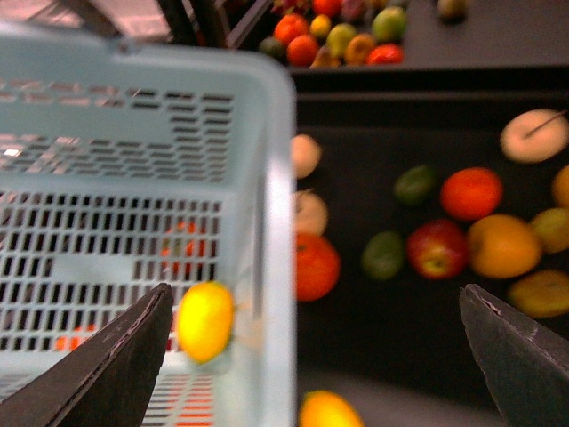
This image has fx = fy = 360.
Point to the basket, then give the depth in inches. It may not be in the frame, in which case answer "None".
=> (279, 205), 8 in
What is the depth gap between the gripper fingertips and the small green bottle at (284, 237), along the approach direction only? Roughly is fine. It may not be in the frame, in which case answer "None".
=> None
Please report the distance between the lens and the lemon at (204, 320). Roughly is fine. It may not be in the frame, in which case answer "None".
=> 13 in
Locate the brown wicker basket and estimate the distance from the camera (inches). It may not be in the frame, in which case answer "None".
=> None
